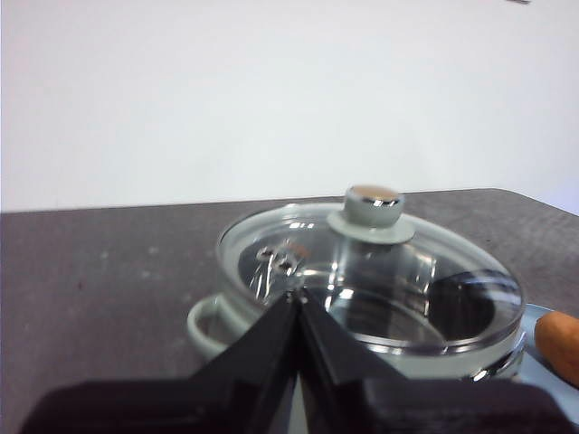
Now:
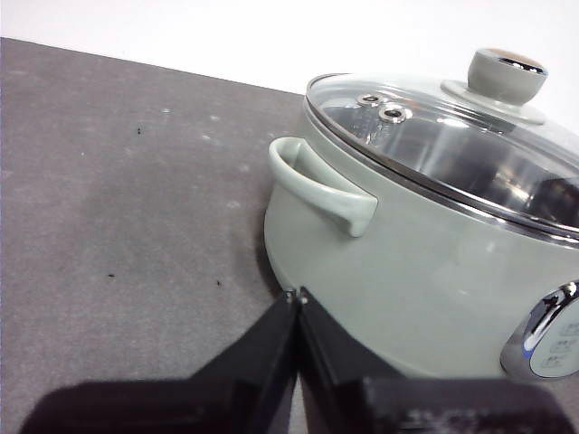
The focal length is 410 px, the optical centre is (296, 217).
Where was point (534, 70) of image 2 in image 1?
[392, 203]
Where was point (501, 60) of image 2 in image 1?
[365, 201]
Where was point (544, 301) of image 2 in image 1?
hidden
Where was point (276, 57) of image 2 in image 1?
[204, 175]
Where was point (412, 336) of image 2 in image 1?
out of view
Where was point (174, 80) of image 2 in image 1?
[110, 219]
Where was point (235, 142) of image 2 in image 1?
[175, 272]
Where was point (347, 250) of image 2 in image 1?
hidden
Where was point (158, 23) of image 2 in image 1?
[87, 170]
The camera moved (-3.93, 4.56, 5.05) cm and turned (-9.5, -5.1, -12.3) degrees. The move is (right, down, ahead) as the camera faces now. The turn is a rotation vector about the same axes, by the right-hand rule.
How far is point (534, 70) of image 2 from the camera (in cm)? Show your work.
In image 1: (392, 203)
Lens distortion: small
With the camera's turn undone = (392, 203) rotated by (9.5, 5.1, 12.3) degrees = (441, 159)
Shift in x = 441 − 534 = -93 px
Pixels from centre = 441 − 296 = 145 px
Depth = (focal length × move right − pixels from centre × move ahead) ÷ shift = (410 × (-3.93) − 145 × 5.05) ÷ (-93) = (-1611.3 − 732.25) ÷ (-93) = -2343.55 ÷ (-93) = 25.2 cm
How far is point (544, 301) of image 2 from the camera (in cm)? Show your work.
In image 1: hidden, so can't triangulate
Depth ≈ 20.6 cm
